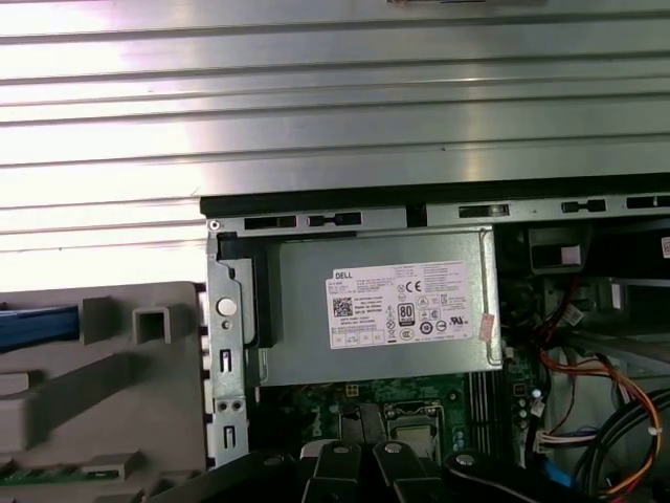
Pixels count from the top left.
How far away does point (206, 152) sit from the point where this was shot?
approx. 38.2 centimeters
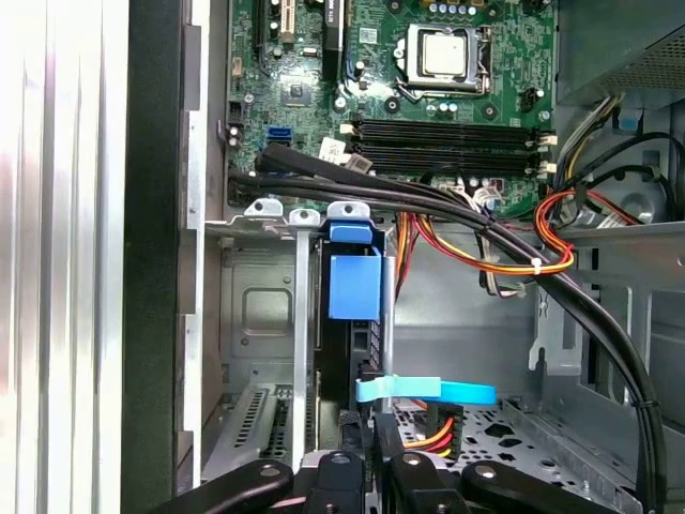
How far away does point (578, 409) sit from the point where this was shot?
approx. 28.8 centimeters
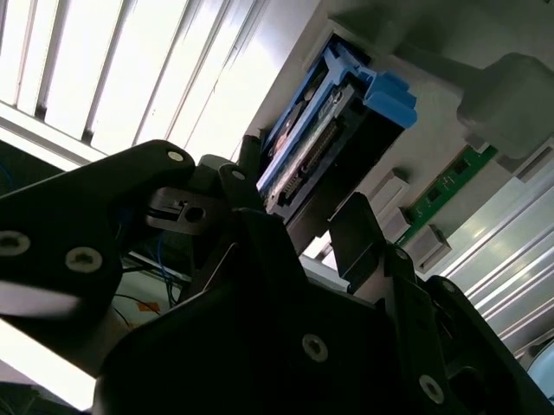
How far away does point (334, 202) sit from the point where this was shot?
approx. 13.1 centimeters
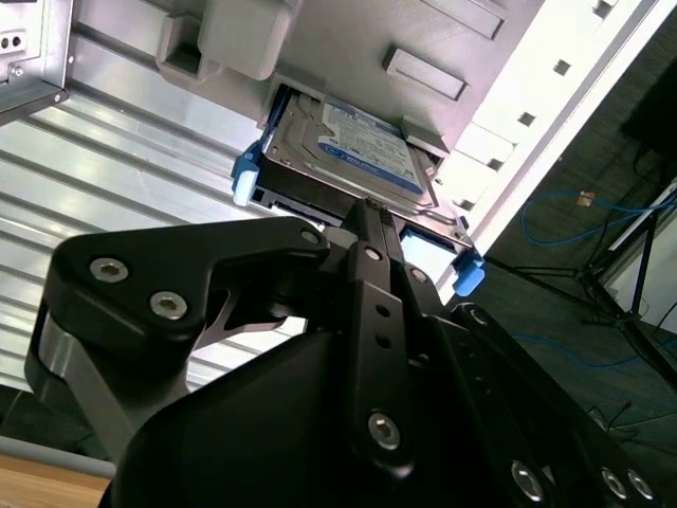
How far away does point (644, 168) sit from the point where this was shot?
approx. 116.0 centimeters
